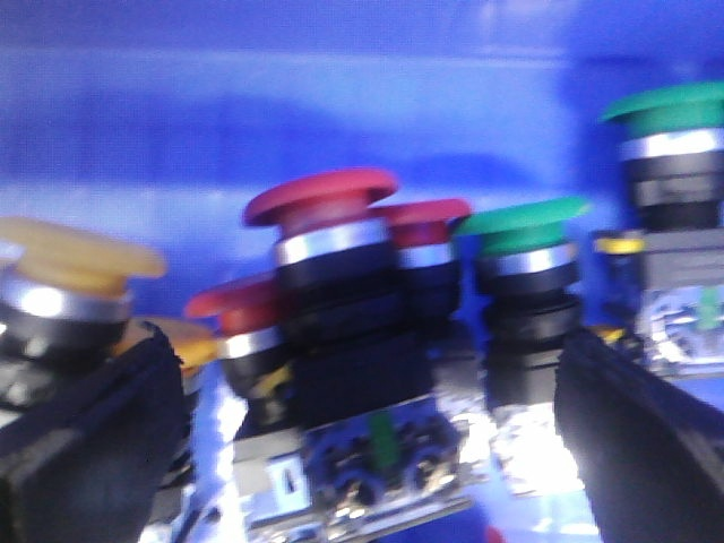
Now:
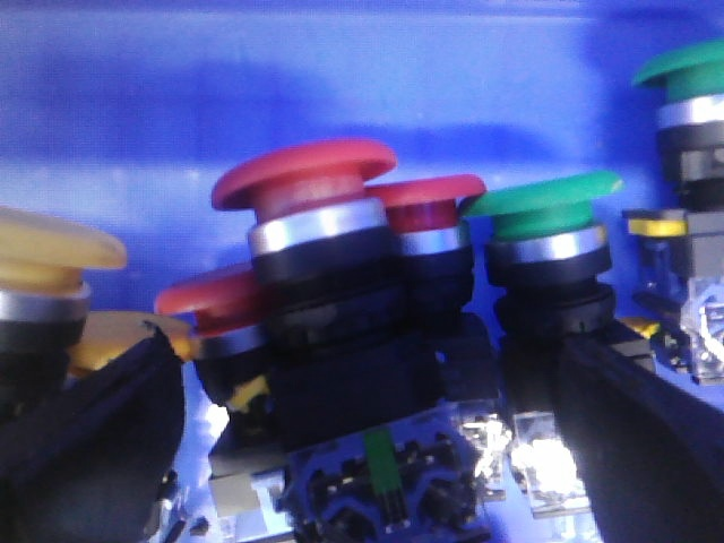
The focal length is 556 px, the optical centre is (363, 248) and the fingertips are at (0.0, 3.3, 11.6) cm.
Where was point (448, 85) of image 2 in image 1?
[441, 120]
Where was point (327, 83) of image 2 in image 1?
[335, 116]
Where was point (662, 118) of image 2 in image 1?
[624, 151]
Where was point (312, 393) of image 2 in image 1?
[326, 380]
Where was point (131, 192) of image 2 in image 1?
[161, 211]
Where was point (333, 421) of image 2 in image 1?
[343, 405]
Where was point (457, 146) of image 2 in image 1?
[448, 173]
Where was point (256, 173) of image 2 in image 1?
[282, 196]
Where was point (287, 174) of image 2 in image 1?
[309, 198]
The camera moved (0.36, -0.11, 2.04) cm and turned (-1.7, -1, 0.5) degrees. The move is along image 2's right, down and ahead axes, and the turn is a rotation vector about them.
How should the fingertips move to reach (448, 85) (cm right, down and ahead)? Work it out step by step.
Match in image 1: (441, 120)
Lens distortion: small
Corrected for the turn = (441, 120) rotated by (1.7, 1, -0.5) degrees = (450, 101)
Parallax in y = 101 - 85 = 16 px
Pixels from centre = 101 - 248 = -147 px
Depth = (focal length * move down - pixels from centre * move ahead) / parallax = (556 * (-0.11) - (-147) * 2.04) / 16 = (-61.16 - (-299.88)) / 16 = 238.72 / 16 = 14.9 cm
Right of the camera = (x - centre x) * depth / focal length = (448 - 363) * 14.9 / 556 = 2.3 cm
Down from the camera = (y - centre y) * depth / focal length = (85 - 248) * 14.9 / 556 = -4.4 cm
Offset = (right, down, depth) - fingertips = (2.3, -4.4, 14.9) - (0.0, 3.3, 11.6) = (2.3, -7.7, 3.3) cm
Between the fingers? no
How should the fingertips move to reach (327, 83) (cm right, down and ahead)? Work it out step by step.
Match in image 1: (335, 116)
Lens distortion: small
Corrected for the turn = (335, 116) rotated by (1.7, 1, -0.5) degrees = (343, 99)
Parallax in x = 343 - 327 = 16 px
Pixels from centre = 343 - 363 = -20 px
Depth = (focal length * move right - pixels from centre * move ahead) / parallax = (556 * 0.36 - (-20) * 2.04) / 16 = (200.16 - (-40.8)) / 16 = 240.96 / 16 = 15.1 cm
Right of the camera = (x - centre x) * depth / focal length = (327 - 363) * 15.1 / 556 = -1.0 cm
Down from the camera = (y - centre y) * depth / focal length = (83 - 248) * 15.1 / 556 = -4.5 cm
Offset = (right, down, depth) - fingertips = (-1.0, -4.5, 15.1) - (0.0, 3.3, 11.6) = (-1.0, -7.8, 3.5) cm
Between the fingers? no
